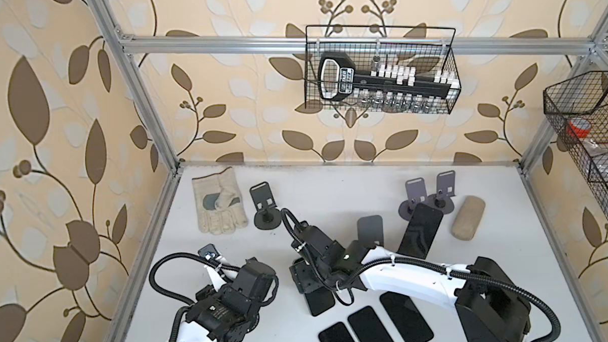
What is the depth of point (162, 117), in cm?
112.8
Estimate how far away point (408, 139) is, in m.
1.194
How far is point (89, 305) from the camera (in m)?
0.865
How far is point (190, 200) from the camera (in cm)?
114.0
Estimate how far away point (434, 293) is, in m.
0.535
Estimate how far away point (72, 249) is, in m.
0.799
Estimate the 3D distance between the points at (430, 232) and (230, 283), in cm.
48.9
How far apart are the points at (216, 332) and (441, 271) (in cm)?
35.1
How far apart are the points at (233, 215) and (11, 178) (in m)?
0.524
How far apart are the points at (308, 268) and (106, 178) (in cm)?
57.0
